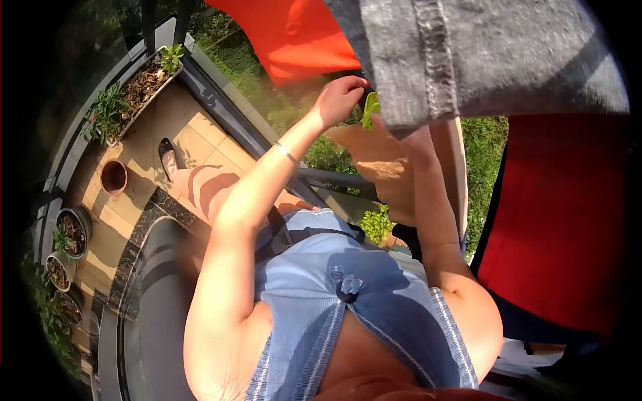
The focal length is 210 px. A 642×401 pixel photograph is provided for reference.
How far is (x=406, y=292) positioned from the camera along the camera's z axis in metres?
0.20

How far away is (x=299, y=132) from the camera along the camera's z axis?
0.946 feet

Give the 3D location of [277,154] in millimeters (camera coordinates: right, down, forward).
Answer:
(-69, -56, 286)

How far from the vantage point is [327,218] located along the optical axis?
1.463 feet

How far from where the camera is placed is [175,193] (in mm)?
827

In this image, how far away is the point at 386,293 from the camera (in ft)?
0.68

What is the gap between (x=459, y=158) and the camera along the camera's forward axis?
36.8 cm

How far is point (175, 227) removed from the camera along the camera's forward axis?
2.666 ft

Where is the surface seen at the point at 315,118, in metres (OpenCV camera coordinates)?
(-0.015, -0.111, 0.286)

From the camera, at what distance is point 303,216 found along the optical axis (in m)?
0.42

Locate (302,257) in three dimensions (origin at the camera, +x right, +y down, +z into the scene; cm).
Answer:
(-3.3, 8.9, 27.7)

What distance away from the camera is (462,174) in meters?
0.40
